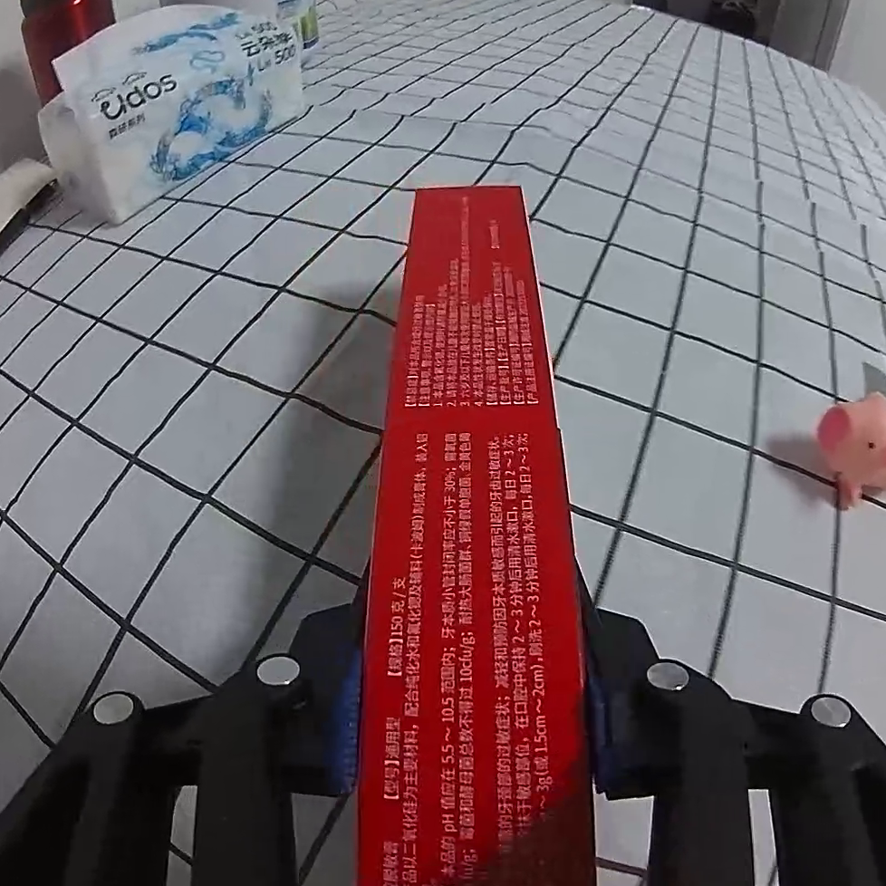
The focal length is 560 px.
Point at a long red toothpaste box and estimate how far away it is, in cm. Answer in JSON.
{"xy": [474, 457], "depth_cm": 10.5}
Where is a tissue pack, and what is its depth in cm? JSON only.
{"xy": [175, 104], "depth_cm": 24.0}
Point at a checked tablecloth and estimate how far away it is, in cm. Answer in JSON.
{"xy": [746, 186], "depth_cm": 30.7}
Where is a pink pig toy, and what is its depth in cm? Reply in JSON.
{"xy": [872, 448], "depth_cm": 15.2}
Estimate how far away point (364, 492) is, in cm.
16.5
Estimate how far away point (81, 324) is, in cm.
20.7
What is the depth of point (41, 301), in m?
0.219
